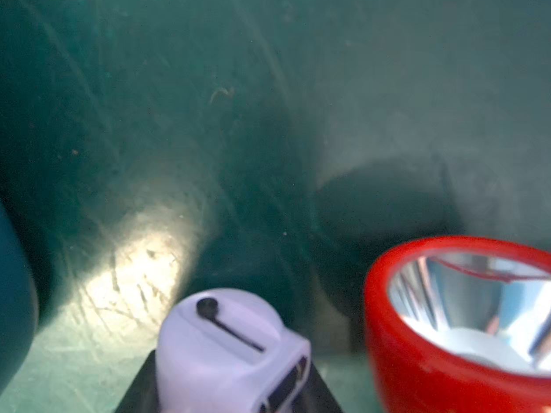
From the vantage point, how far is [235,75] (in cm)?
7.7

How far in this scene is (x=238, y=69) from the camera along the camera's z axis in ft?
0.252

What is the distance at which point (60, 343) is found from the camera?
0.095 m

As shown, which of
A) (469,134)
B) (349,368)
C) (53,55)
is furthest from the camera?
(349,368)

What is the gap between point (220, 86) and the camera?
0.077m

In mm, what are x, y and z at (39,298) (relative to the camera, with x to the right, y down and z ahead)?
(-82, 30, 89)

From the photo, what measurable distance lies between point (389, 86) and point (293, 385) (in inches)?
2.88

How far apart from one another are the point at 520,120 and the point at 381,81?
0.122 ft

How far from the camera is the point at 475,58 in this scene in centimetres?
8.4

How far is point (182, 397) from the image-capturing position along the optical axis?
65 mm

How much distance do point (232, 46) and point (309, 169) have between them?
3.7 centimetres

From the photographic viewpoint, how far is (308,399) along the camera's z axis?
76 mm

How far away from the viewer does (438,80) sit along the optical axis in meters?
0.084

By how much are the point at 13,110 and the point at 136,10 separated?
0.146 ft

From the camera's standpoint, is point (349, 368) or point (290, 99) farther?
point (349, 368)

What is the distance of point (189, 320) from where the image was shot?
71mm

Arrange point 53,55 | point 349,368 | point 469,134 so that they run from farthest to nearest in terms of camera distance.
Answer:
point 349,368, point 469,134, point 53,55

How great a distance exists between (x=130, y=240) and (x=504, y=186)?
0.354 ft

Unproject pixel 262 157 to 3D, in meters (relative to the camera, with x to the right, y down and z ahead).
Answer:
(-0.004, -0.013, 0.084)

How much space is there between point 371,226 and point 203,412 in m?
0.064

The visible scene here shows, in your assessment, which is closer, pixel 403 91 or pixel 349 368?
pixel 403 91

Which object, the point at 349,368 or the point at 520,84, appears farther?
the point at 349,368

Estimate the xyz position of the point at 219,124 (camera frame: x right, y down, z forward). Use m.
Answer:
(-0.016, -0.021, 0.080)
